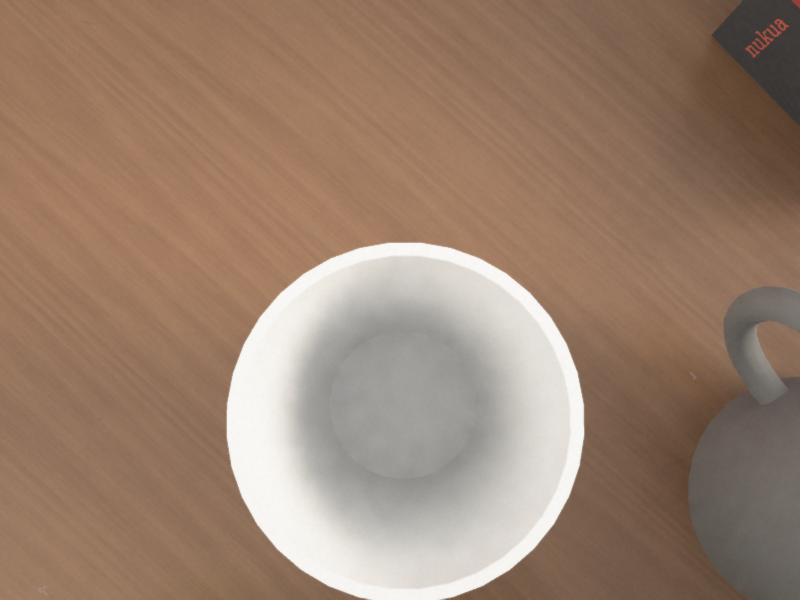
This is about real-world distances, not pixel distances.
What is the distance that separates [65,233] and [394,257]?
0.162 metres

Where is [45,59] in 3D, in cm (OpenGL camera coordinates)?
(-13.0, 8.8, -31.5)

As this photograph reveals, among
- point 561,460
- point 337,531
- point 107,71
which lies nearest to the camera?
point 561,460

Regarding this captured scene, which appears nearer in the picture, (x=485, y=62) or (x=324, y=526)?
(x=324, y=526)

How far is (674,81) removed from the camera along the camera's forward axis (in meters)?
0.314

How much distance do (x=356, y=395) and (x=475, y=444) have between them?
0.149 ft

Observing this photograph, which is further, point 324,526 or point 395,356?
point 395,356

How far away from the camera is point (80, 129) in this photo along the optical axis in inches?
12.30

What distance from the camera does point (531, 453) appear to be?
223 millimetres

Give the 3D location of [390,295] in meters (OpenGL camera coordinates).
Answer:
(-0.003, 0.001, -0.242)

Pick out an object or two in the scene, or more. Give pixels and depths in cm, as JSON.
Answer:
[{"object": "cup", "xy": [405, 422], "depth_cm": 29.9}]

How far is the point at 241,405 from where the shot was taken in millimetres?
197

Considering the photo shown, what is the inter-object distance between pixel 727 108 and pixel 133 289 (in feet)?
0.740

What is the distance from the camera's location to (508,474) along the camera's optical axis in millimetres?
234

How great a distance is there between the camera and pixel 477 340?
0.261 metres

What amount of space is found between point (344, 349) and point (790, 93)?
0.181m

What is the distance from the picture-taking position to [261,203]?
31.0 centimetres

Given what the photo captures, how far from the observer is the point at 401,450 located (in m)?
0.298
